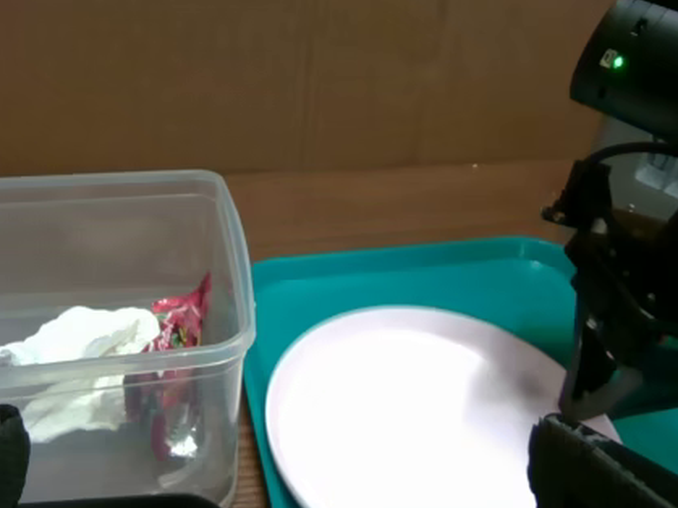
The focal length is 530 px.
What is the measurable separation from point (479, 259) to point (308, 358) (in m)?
0.208

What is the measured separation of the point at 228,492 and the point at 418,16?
51.6 centimetres

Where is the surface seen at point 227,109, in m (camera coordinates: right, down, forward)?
(-0.125, -0.161, 0.572)

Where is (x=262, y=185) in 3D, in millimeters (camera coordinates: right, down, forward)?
(-87, -78, 590)

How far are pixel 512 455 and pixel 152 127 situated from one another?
47.0 cm

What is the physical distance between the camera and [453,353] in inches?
14.24

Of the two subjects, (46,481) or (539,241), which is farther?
(539,241)

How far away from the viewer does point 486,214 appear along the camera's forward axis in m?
0.569

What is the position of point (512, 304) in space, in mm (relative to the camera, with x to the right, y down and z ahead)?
(133, 40, 425)

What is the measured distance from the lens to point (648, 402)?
0.887 ft

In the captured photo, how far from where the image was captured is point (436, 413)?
0.315m

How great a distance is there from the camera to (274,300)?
15.83 inches

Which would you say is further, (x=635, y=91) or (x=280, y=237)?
(x=280, y=237)

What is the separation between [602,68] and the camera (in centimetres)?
23.2

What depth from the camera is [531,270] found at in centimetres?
46.9

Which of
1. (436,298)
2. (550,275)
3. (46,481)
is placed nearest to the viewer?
(46,481)

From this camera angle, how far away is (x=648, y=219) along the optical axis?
315 millimetres

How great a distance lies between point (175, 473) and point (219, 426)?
34 millimetres

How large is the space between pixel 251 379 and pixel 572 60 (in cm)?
57.0

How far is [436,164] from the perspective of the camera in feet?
2.234

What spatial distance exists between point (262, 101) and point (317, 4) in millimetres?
115

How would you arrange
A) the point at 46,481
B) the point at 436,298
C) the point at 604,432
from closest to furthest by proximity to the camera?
1. the point at 46,481
2. the point at 604,432
3. the point at 436,298

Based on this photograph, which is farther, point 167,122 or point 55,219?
point 167,122
